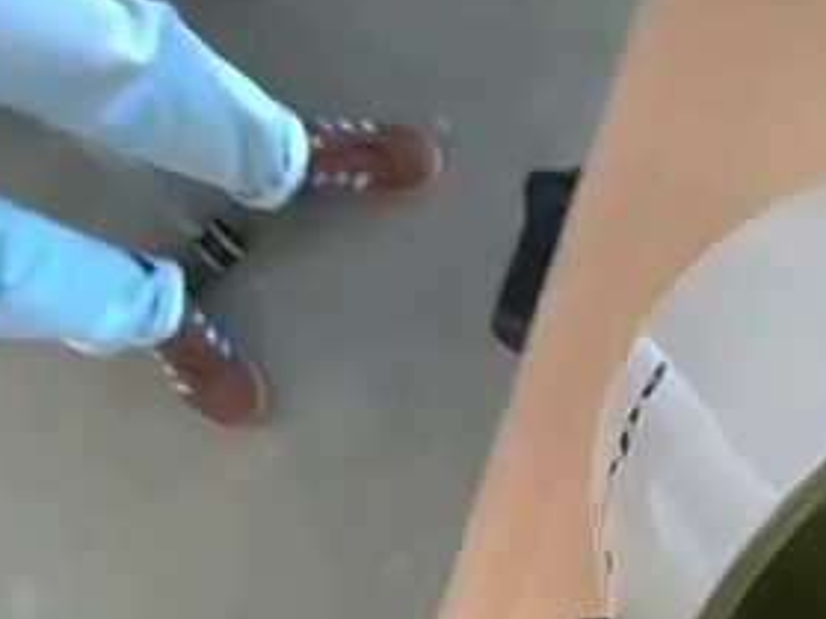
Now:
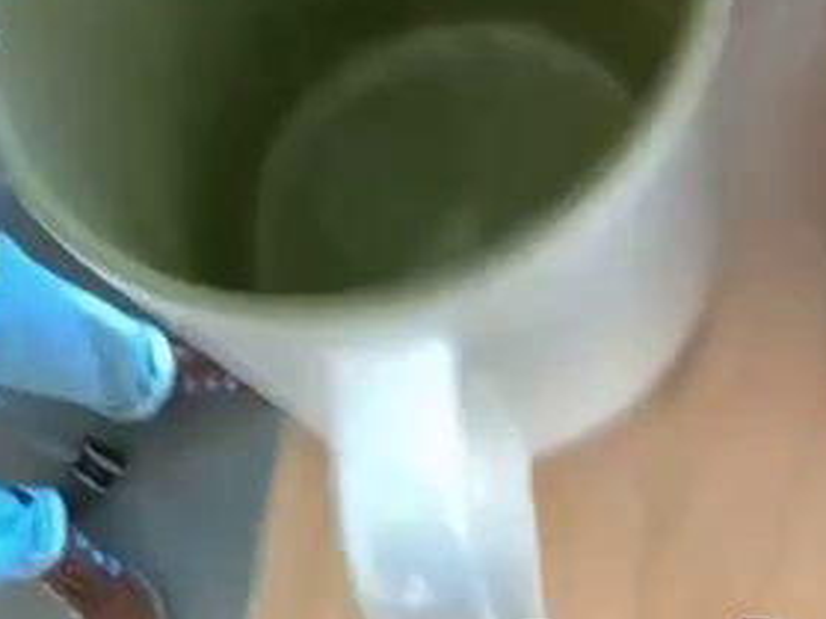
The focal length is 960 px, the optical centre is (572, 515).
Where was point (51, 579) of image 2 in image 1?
[166, 350]
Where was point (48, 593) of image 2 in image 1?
[159, 363]
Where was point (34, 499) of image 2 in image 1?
[157, 270]
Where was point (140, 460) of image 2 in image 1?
[260, 246]
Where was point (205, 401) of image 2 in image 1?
[328, 195]
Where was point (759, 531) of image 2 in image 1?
out of view
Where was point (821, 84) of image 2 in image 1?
out of view
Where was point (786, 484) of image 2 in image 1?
out of view
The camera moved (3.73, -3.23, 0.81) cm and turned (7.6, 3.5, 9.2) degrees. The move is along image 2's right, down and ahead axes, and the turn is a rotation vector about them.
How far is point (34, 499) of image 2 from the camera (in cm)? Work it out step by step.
Match in image 1: (157, 270)
Lens distortion: small
With the camera's turn undone = (157, 270) rotated by (-7.6, -3.5, -9.2) degrees = (71, 470)
Parallax in x = 71 - 34 = 37 px
Pixels from centre = 71 - 572 = -501 px
Depth = (focal length * move right - pixels from centre * move ahead) / parallax = (960 * 3.73 - (-501) * 0.81) / 37 = (3580.8 - (-405.81)) / 37 = 3986.61 / 37 = 107.7 cm
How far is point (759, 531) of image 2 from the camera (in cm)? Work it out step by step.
Match in image 1: out of view, so can't triangulate
Estimated depth: about 17.7 cm
